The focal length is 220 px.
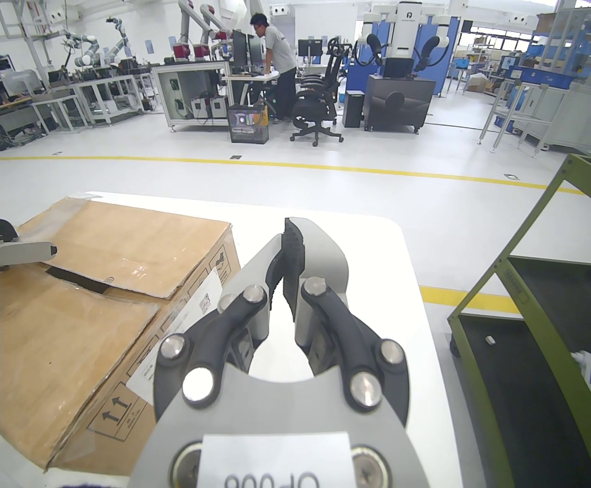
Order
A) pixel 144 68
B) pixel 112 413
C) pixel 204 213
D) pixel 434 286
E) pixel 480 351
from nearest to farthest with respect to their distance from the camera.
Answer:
pixel 112 413, pixel 204 213, pixel 480 351, pixel 434 286, pixel 144 68

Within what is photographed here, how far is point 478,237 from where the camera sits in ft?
4.609

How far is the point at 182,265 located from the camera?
220 mm

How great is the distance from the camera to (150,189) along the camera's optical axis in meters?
2.023

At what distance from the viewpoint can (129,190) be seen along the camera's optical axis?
2.019m

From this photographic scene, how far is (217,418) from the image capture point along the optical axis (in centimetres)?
5.2

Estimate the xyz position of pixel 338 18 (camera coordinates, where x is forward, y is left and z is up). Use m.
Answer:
(4.399, -1.127, 4.647)

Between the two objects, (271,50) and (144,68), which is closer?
(271,50)

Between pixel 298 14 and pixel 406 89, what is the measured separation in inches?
144.05

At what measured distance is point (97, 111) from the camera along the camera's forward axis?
12.917 ft

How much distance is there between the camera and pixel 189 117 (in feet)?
10.933

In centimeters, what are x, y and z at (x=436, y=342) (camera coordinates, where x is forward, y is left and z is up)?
(88.9, -62.7, -44.0)

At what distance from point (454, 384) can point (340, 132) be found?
3077mm

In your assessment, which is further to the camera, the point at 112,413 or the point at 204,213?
the point at 204,213

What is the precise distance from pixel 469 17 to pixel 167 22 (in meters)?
6.664

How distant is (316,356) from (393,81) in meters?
3.580

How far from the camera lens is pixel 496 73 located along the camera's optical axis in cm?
447.4

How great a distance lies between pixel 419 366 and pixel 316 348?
296mm

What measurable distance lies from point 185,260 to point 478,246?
1.735 m

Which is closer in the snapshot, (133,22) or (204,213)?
(204,213)

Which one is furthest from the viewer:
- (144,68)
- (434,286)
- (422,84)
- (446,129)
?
(144,68)

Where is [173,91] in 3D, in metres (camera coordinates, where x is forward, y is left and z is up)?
(3.171, 1.649, 2.134)

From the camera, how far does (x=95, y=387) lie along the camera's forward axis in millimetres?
140
